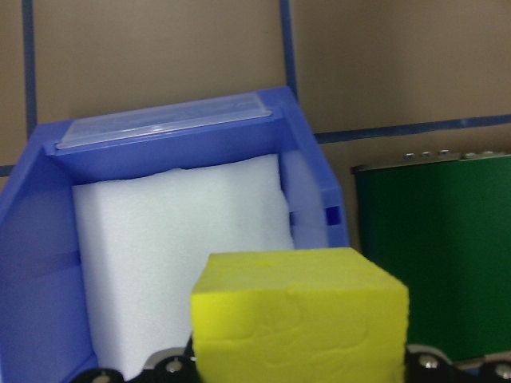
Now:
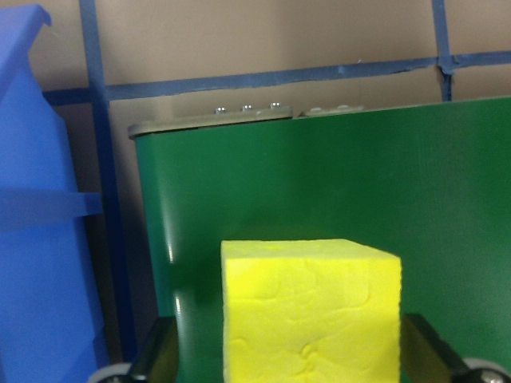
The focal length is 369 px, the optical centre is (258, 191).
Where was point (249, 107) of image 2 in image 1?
[403, 149]
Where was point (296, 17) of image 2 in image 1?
[432, 85]
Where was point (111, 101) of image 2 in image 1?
hidden
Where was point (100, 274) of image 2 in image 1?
hidden
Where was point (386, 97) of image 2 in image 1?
[497, 142]
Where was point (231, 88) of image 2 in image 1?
[387, 135]
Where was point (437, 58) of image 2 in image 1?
out of view
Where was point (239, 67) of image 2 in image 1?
[392, 121]
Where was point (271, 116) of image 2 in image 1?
[447, 159]
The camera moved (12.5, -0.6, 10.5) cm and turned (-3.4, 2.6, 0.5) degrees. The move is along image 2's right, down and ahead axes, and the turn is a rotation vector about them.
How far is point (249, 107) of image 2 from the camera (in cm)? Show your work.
Same point in image 1: (403, 149)
Lens distortion: small
With the camera's turn undone = (403, 149) rotated by (3.4, -2.6, -0.5) degrees = (385, 126)
Parallax in x = 385 - 249 = 136 px
Pixels from centre = 385 - 258 = 127 px
Depth = (focal length * move right - pixels from centre * move ahead) / parallax = (369 * 12.5 - 127 * 10.5) / 136 = (4612.5 - 1333.5) / 136 = 3279 / 136 = 24.1 cm
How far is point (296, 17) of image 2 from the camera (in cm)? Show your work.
Same point in image 1: (432, 85)
Lens distortion: small
With the camera's turn undone = (432, 85) rotated by (3.4, -2.6, -0.5) degrees = (414, 62)
Parallax in x = 414 - 296 = 118 px
Pixels from centre = 414 - 258 = 156 px
Depth = (focal length * move right - pixels from centre * move ahead) / parallax = (369 * 12.5 - 156 * 10.5) / 118 = (4612.5 - 1638) / 118 = 2974.5 / 118 = 25.2 cm
